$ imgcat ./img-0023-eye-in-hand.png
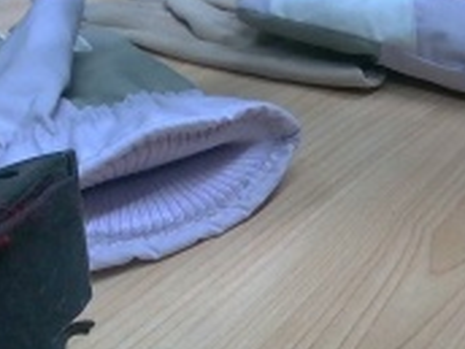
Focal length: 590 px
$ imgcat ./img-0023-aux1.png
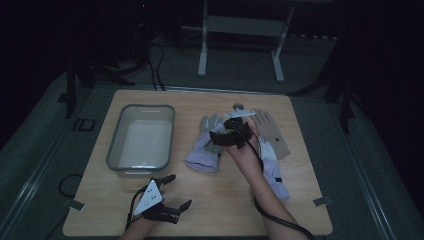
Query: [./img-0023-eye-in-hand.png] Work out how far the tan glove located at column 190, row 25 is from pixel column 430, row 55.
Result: 180 millimetres
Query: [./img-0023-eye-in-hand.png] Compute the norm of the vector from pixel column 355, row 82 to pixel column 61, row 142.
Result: 179 millimetres
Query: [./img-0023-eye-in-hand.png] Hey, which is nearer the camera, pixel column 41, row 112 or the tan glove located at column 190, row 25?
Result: pixel column 41, row 112
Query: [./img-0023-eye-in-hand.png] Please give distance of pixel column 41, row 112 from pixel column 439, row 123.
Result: 192 millimetres
